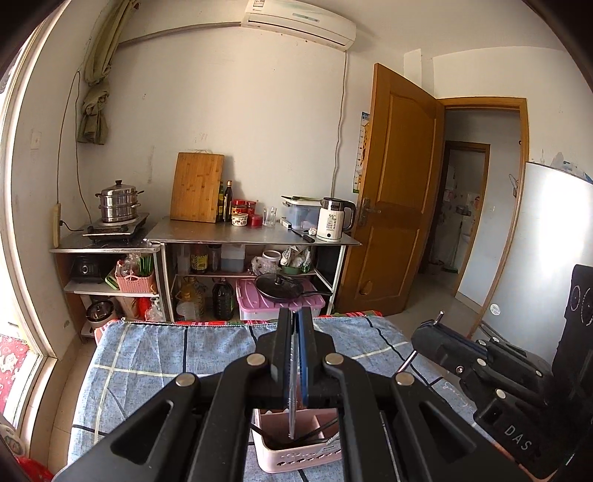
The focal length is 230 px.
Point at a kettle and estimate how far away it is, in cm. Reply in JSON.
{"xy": [330, 226], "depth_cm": 125.1}
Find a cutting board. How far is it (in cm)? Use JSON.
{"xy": [196, 183], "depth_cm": 128.7}
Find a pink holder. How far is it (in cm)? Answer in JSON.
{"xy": [274, 424], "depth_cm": 21.8}
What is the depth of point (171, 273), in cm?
118.2
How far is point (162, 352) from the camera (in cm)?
39.5
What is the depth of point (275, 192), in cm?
152.2
